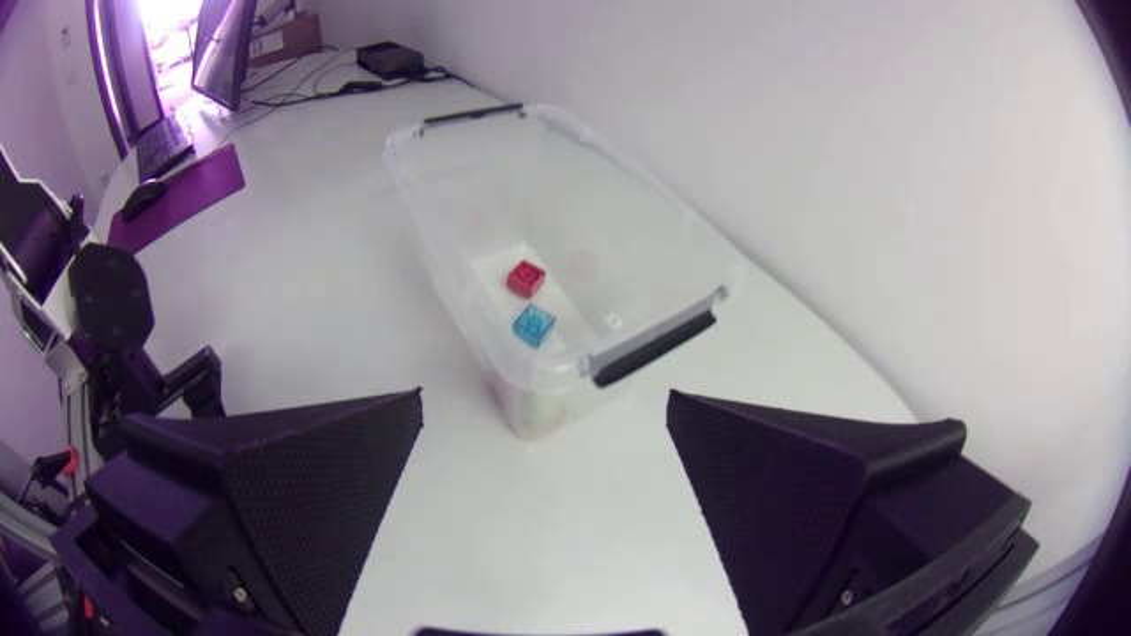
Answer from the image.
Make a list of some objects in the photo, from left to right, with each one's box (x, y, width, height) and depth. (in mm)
- brown cardboard box: [247, 12, 75, 55], 1502 mm
- clear plastic bin: [385, 104, 357, 334], 458 mm
- red toy brick: [507, 260, 37, 39], 440 mm
- blue toy brick: [512, 304, 45, 44], 401 mm

